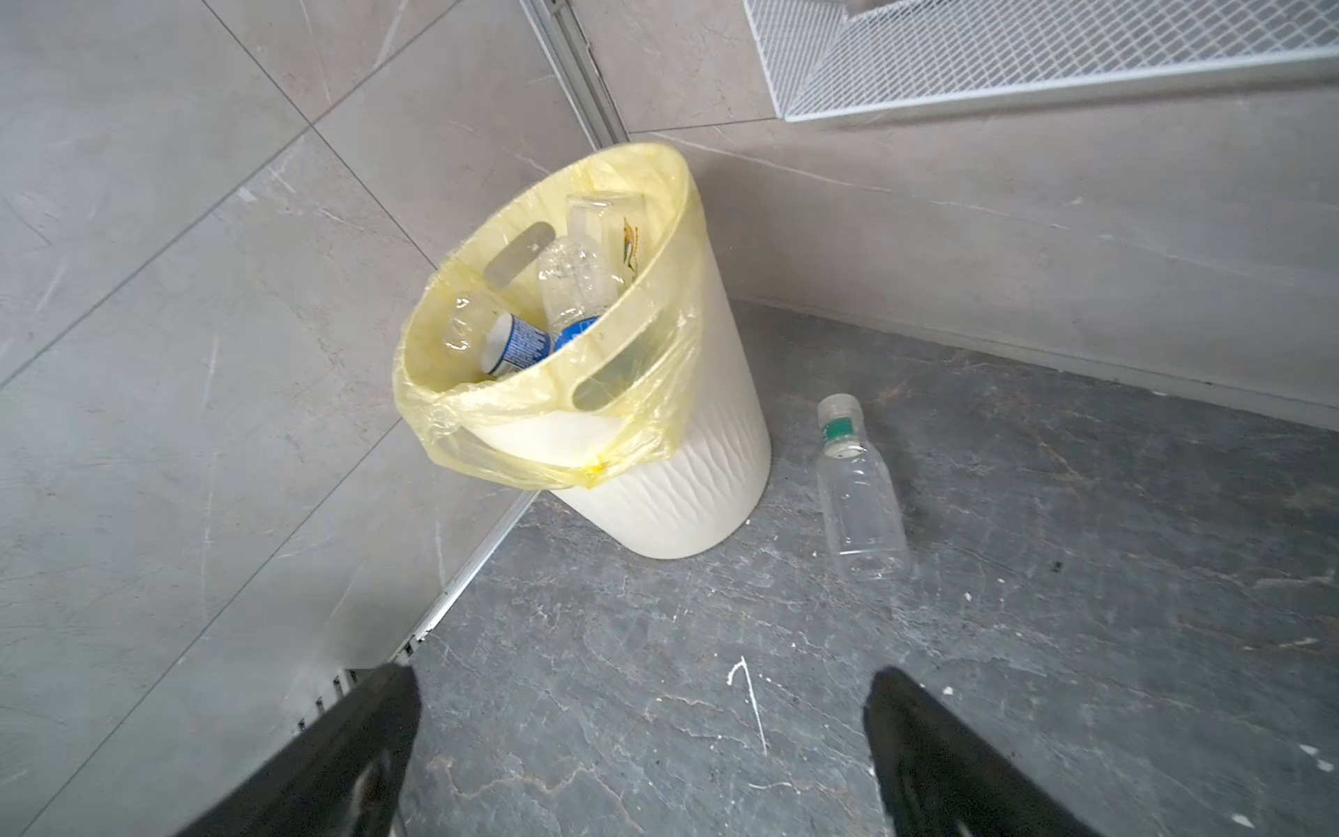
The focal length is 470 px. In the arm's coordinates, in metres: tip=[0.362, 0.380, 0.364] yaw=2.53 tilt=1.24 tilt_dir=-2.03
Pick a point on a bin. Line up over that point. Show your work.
Bin: pixel (630, 425)
Going straight down, the gripper lands at: (842, 816)
Error right in the image ≈ -0.059 m
Error up in the image ≈ 0.186 m
Image right, in the arm's axes = (cos(yaw), sin(yaw)) = (cos(2.53), sin(2.53)) = (-0.819, 0.574)
Image up, in the arm's axes = (-sin(yaw), cos(yaw)) = (-0.574, -0.819)
Move = error right × image right + error up × image up = -0.059 × (-0.819, 0.574) + 0.186 × (-0.574, -0.819) = (-0.058, -0.186) m
New position = tip + move = (0.362, 0.380) + (-0.058, -0.186) = (0.304, 0.194) m
Length of the move = √((-0.058)² + (-0.186)²) = 0.195 m
Lined up before the move (within 0.02 m)? 0.195 ≥ 0.02, so no
